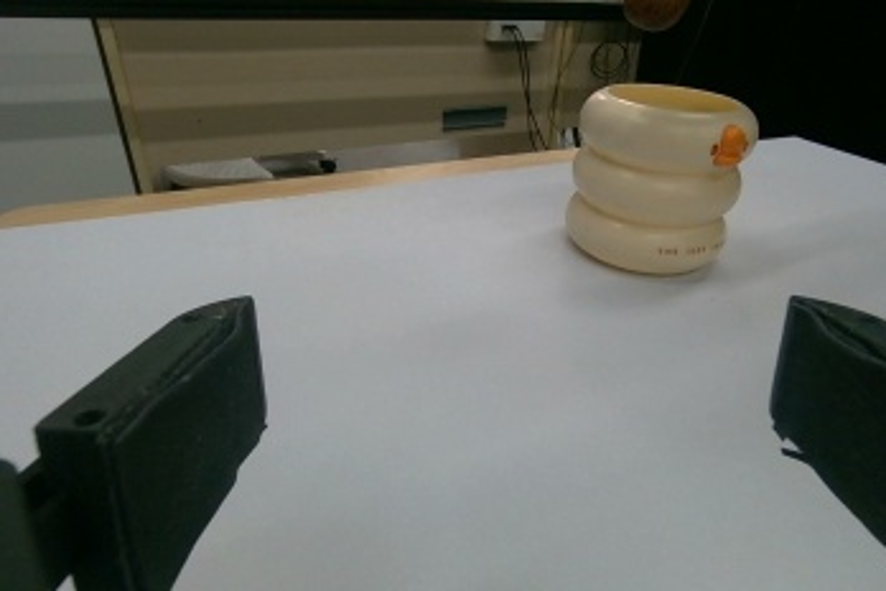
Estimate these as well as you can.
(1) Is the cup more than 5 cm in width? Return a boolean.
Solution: true
